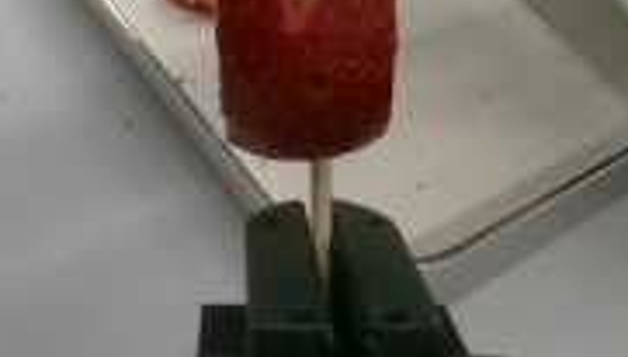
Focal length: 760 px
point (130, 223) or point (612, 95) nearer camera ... point (130, 223)
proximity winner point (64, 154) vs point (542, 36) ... point (64, 154)
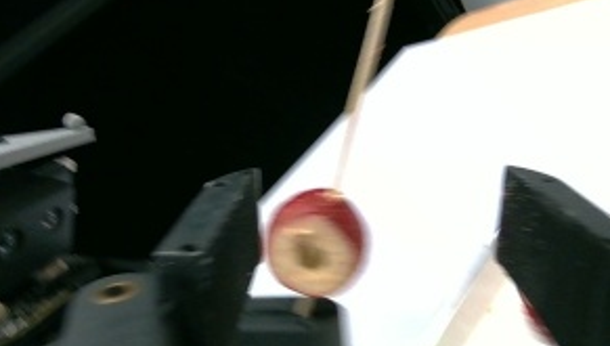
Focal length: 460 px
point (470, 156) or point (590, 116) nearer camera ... point (590, 116)
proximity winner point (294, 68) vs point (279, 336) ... point (279, 336)
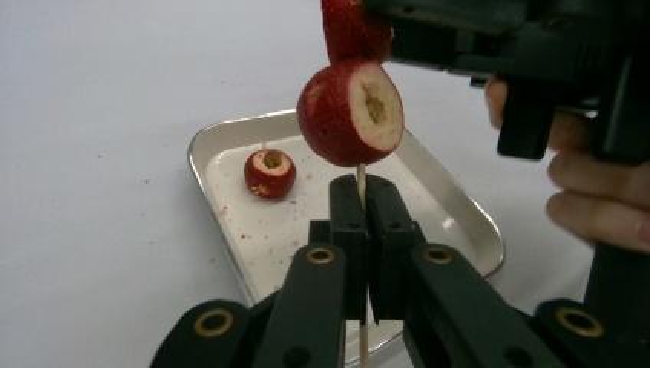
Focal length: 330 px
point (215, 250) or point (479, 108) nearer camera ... point (215, 250)
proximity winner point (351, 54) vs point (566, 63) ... point (351, 54)
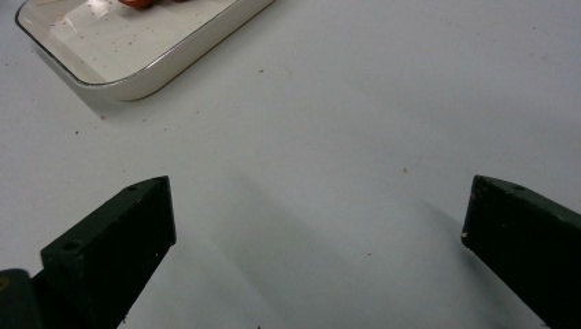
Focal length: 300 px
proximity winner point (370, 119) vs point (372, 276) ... point (372, 276)
